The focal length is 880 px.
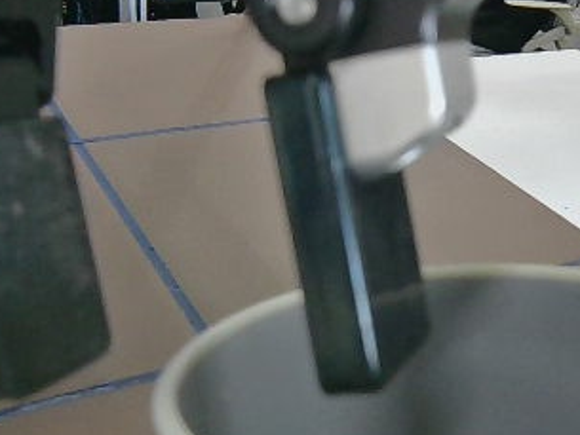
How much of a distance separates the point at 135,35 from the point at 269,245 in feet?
2.021

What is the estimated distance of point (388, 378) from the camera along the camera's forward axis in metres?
0.151

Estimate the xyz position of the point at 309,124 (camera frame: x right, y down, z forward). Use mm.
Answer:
(3, -15, 146)

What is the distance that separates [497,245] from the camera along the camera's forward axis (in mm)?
818

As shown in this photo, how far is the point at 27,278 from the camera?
7.48 inches

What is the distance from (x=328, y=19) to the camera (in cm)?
13.9

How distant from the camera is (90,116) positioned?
103.2 cm

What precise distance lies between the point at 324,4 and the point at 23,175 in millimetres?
84

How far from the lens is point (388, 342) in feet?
0.497

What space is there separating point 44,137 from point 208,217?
2.109ft

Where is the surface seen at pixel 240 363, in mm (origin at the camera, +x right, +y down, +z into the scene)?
(-10, 31, 191)

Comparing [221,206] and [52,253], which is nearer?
[52,253]

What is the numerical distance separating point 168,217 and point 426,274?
0.659 m

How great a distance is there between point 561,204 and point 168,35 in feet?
2.025

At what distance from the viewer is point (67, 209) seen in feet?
0.655

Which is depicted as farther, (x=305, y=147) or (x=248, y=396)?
(x=248, y=396)

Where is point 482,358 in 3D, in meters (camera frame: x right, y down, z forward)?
(0.044, 0.032, 0.198)

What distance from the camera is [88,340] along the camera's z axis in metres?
0.201

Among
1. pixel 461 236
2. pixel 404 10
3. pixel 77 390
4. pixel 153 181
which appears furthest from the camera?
pixel 153 181

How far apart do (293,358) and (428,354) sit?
0.031m

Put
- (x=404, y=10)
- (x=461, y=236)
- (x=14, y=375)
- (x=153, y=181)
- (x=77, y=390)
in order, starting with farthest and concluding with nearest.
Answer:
(x=153, y=181) > (x=461, y=236) > (x=77, y=390) > (x=14, y=375) > (x=404, y=10)

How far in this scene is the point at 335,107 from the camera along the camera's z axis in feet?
0.473

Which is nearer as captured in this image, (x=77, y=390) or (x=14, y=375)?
(x=14, y=375)
